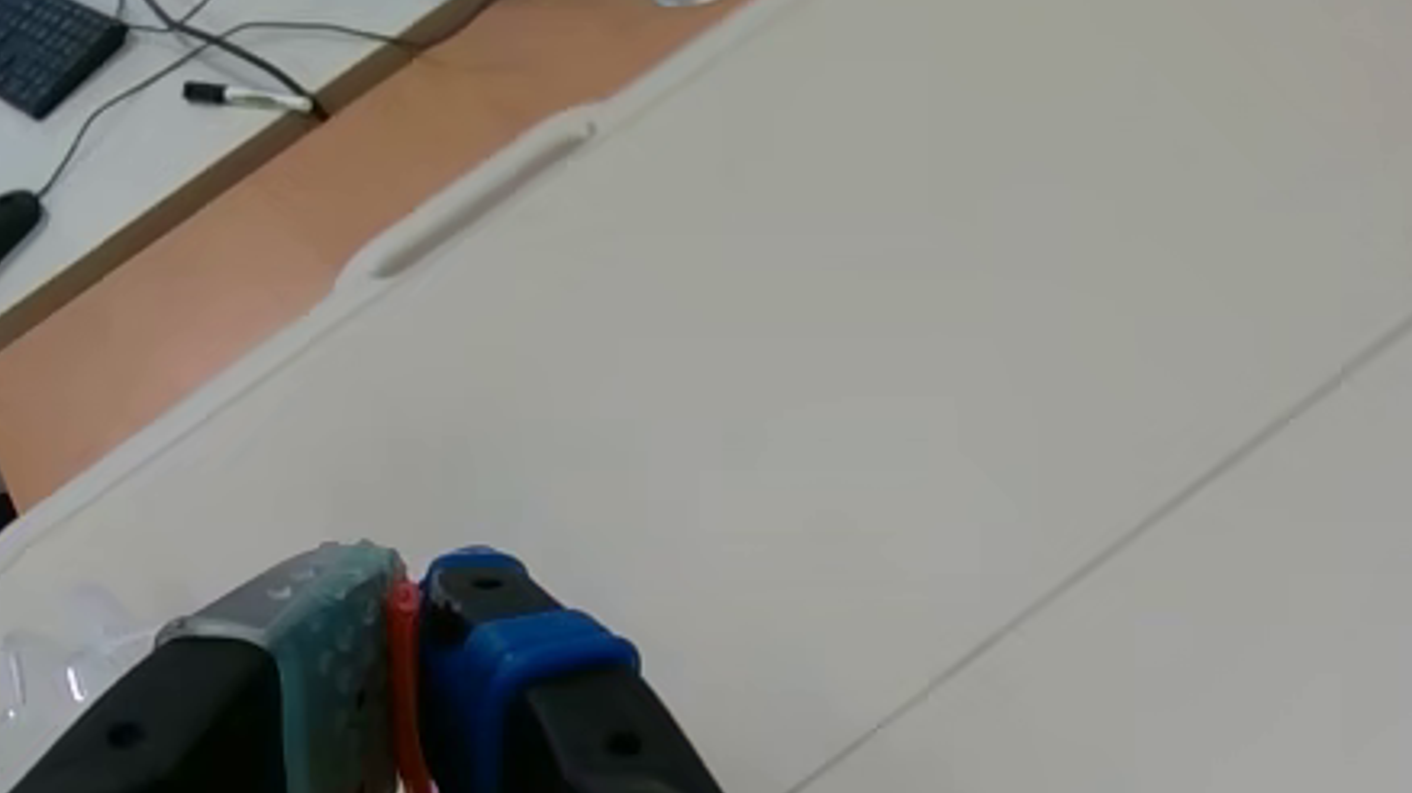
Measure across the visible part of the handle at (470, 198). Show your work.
Real span: about 12.3 cm
Edges: (338, 289), (593, 114)
Apparent span = sqrt((593 - 338)^2 + (289 - 114)^2) = 309 px
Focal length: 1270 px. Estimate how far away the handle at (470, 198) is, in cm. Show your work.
Depth = focal length * real span / apparent span = 1270 * 12.3 / 309 = 50.6 cm
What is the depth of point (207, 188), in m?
0.946
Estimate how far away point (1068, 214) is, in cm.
38.7
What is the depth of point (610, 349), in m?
0.423
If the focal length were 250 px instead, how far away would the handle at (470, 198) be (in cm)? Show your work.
Depth = focal length * real span / apparent span = 250 * 12.3 / 309 = 10.0 cm
